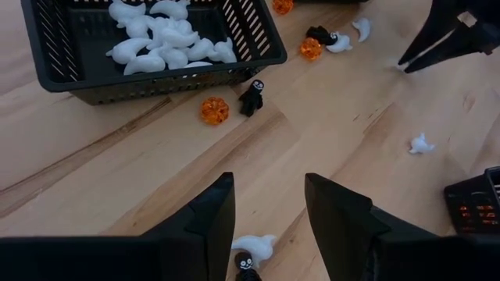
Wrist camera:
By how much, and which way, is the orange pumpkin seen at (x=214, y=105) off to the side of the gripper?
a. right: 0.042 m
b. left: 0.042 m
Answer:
b.
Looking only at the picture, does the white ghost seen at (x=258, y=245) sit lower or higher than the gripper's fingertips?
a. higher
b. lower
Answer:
b.
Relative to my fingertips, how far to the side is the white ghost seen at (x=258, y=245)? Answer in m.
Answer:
left: 0.006 m
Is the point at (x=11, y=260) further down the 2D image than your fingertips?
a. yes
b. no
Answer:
a.
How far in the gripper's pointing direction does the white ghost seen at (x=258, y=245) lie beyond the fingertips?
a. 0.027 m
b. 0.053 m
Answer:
b.
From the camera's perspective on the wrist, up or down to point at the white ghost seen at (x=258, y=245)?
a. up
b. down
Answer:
b.
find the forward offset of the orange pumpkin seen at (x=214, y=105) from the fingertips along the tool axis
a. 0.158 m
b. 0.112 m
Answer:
b.
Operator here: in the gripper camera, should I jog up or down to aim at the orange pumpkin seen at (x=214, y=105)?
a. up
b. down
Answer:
a.
